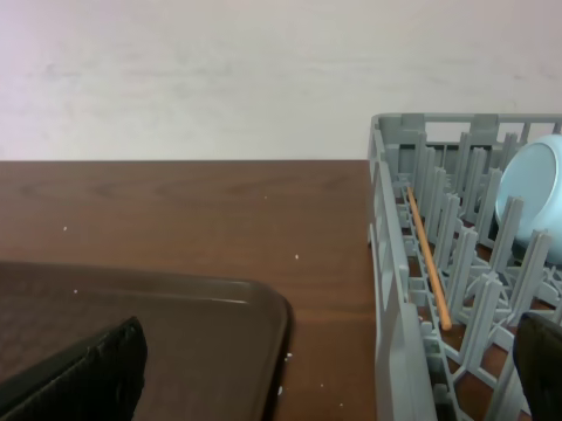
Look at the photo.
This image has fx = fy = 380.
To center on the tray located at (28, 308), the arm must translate left.
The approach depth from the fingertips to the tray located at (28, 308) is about 7.7in.
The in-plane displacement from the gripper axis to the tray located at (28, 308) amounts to 10.3in left and 5.9in down.
